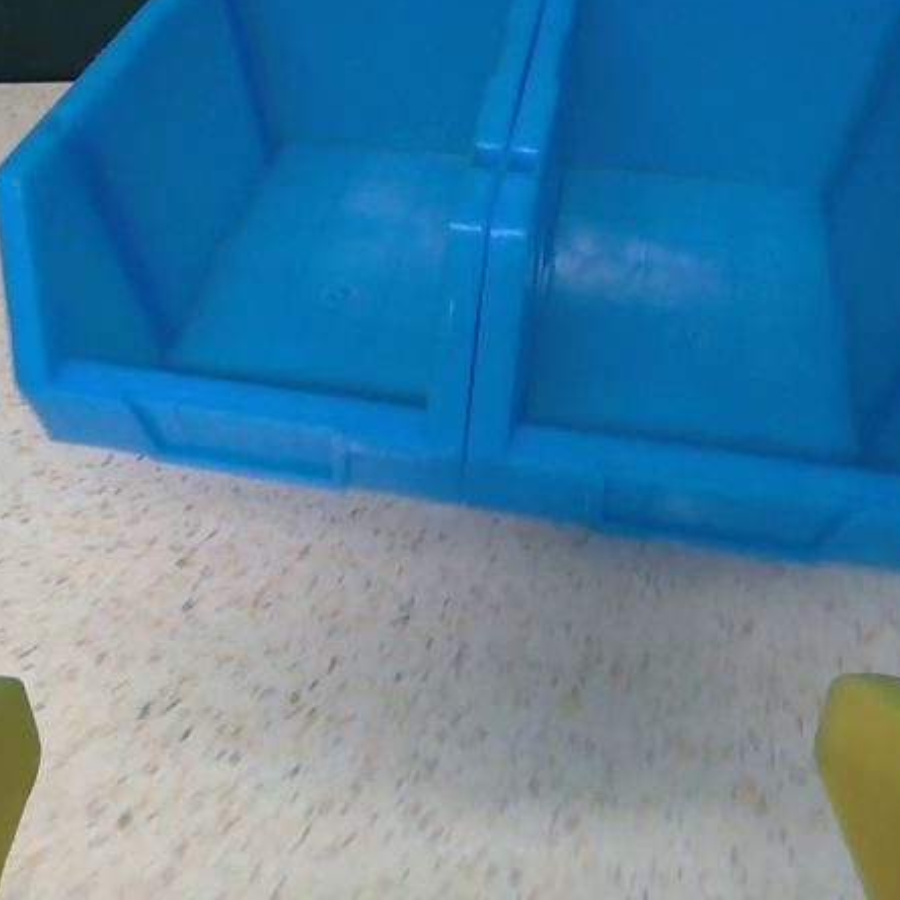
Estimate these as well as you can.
The vertical direction in the picture that takes the central divider near (515, 110) to the containers near (471, 436) is down.
From the camera's view, the hand is located, with respect to the containers near (471, 436), on the left.
Direction to move the gripper sideways, away from the central divider near (515, 110): left.
